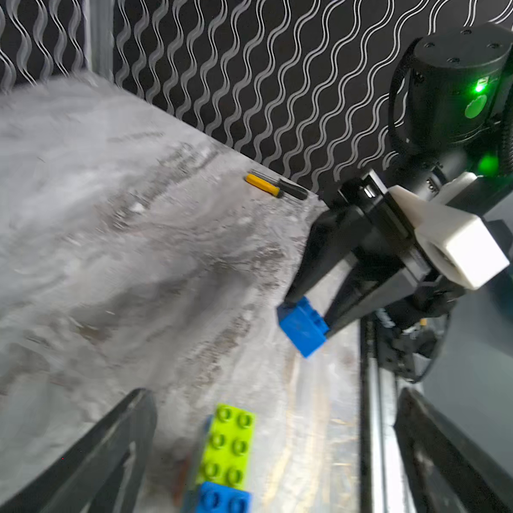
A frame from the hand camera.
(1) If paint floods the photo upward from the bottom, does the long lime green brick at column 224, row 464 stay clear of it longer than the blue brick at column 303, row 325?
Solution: No.
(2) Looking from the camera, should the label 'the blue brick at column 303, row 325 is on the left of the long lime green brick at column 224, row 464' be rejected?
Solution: Yes.
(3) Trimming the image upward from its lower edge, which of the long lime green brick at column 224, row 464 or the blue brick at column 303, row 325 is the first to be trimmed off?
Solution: The long lime green brick.
